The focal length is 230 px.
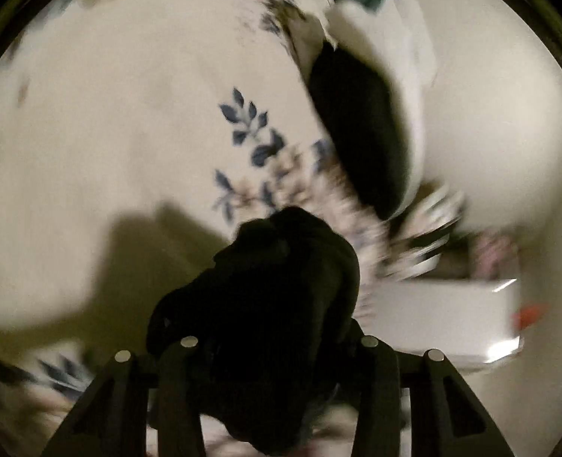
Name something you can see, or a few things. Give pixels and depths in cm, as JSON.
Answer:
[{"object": "small black garment", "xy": [272, 305], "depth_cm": 8.8}, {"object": "cream floral blanket", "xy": [126, 133], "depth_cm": 9.8}, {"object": "white box", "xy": [444, 316], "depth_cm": 182.0}]

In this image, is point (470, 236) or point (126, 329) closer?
point (126, 329)

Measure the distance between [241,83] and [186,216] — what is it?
0.13m

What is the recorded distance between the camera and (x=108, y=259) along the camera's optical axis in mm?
96

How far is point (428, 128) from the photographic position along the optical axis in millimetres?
1464

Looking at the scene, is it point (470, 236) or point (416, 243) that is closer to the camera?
point (416, 243)

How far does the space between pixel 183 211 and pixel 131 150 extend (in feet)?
0.17

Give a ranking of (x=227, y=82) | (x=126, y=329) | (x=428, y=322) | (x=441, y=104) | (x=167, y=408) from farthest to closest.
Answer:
(x=428, y=322) → (x=441, y=104) → (x=227, y=82) → (x=126, y=329) → (x=167, y=408)

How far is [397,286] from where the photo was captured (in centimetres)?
225.3

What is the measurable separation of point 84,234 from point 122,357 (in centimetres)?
6.4

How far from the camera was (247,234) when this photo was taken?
0.368 feet

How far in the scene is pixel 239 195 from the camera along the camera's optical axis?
0.588ft

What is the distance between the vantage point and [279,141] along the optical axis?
22.1 centimetres

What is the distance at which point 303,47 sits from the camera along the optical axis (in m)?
0.25

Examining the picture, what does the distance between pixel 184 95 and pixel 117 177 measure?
73 mm

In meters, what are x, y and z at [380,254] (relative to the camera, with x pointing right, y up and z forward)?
(0.303, -0.078, 0.651)

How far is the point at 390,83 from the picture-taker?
0.767 feet

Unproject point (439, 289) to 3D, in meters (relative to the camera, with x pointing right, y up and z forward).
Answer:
(1.699, -0.635, 1.978)
